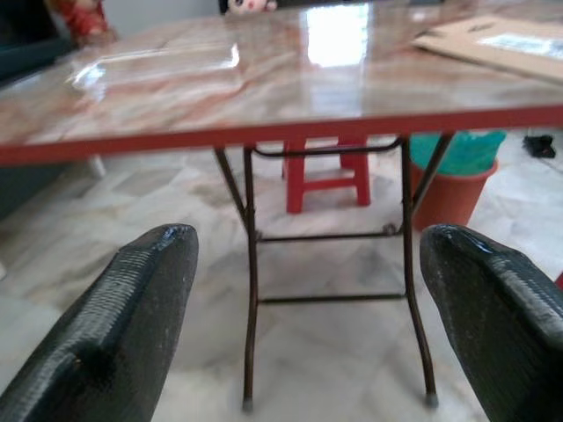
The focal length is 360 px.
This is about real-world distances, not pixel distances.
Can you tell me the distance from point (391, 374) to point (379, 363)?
3.6cm

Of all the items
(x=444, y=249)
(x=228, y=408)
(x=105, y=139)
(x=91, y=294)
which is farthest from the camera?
(x=228, y=408)

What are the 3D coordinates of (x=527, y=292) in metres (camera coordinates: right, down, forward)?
(0.044, 0.014, 0.063)

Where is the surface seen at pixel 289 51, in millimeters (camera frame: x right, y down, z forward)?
(9, -229, 505)

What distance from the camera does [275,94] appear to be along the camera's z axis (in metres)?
0.353

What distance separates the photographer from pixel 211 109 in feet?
1.097

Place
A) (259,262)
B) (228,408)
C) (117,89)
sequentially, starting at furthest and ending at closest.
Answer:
1. (259,262)
2. (228,408)
3. (117,89)

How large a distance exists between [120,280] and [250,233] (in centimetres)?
79.4

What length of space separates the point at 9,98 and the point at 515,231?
137.8 centimetres

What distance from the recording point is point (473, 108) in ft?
0.924

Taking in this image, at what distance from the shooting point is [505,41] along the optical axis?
39.7 centimetres

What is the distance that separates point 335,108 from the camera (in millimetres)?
308

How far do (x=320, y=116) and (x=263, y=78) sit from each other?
0.444 ft

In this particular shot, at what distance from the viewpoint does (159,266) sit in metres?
0.072

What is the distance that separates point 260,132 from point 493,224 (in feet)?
3.958

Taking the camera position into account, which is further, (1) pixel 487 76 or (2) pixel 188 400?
(2) pixel 188 400

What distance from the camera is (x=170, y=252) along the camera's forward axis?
78mm

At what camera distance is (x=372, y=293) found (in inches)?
40.02

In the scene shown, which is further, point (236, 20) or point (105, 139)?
point (236, 20)

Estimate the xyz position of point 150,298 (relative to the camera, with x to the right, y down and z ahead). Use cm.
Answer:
(-2.5, 1.6, 6.7)

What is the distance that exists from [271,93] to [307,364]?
2.368 ft

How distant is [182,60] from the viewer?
486 millimetres

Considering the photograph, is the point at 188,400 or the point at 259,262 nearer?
the point at 188,400
